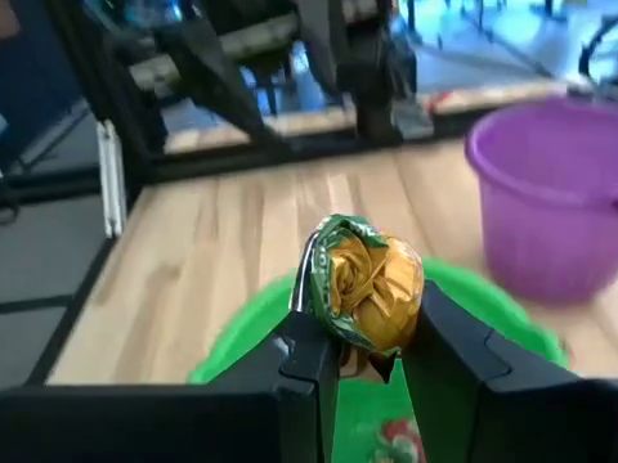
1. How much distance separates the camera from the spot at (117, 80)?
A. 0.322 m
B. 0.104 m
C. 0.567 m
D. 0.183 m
C
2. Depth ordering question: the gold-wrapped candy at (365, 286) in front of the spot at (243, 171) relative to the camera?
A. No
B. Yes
B
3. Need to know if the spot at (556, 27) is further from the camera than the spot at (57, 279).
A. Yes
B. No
A
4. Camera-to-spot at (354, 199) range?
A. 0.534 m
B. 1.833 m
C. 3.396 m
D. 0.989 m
A
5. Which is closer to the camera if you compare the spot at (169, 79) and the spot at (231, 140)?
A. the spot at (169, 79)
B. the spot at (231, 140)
A
